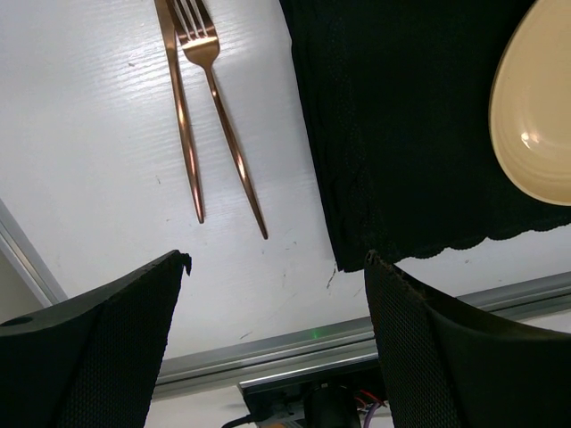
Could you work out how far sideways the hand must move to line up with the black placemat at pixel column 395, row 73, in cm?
8.8 centimeters right

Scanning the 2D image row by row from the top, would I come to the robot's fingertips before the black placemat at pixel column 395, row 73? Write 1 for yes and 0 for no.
0

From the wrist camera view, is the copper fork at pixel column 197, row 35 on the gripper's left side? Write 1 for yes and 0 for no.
1

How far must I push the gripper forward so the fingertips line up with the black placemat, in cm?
16.9 centimeters

